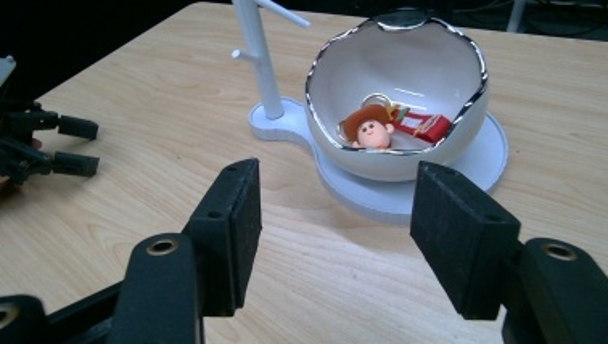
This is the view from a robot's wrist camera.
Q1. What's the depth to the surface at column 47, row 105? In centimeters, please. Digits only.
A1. 52.3

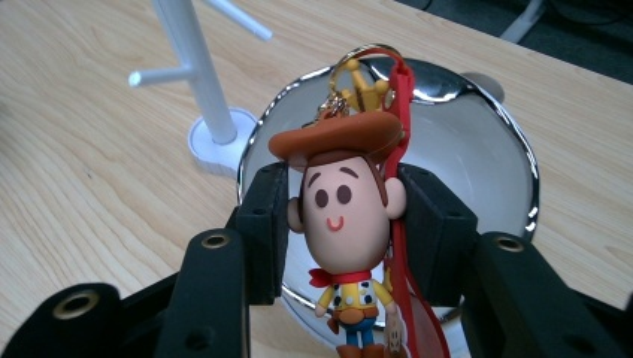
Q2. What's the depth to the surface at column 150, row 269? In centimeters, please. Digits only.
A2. 22.0

